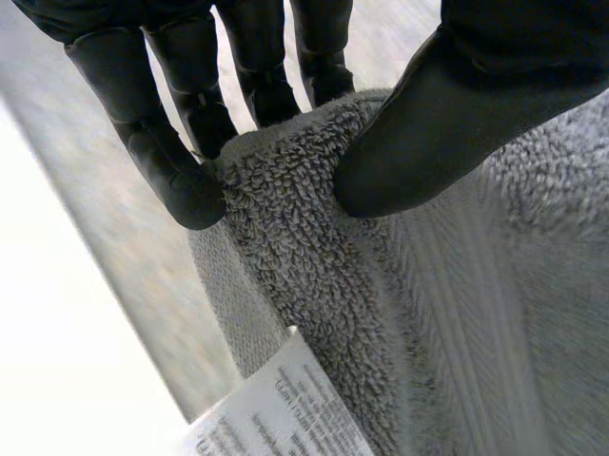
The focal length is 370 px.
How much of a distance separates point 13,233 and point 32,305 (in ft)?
0.477

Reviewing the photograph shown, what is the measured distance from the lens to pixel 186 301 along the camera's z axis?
71.4 cm

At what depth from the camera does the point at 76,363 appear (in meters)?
0.661

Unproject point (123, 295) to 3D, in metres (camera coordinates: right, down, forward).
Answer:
(-0.354, 0.126, 0.722)

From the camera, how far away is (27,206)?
72.1 centimetres

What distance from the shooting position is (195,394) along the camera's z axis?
686 millimetres

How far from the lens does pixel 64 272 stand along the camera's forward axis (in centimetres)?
70.4

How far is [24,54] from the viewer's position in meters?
0.782

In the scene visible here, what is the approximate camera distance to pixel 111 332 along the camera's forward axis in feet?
2.283

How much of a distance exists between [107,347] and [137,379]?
82mm

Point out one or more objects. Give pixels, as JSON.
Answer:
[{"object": "towel", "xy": [314, 275]}, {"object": "white label", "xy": [286, 409]}]

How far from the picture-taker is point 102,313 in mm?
702

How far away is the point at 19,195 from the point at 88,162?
0.451 feet

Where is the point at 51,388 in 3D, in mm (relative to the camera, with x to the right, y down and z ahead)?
(-436, 271, 636)

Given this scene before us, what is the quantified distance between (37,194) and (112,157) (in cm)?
16.1
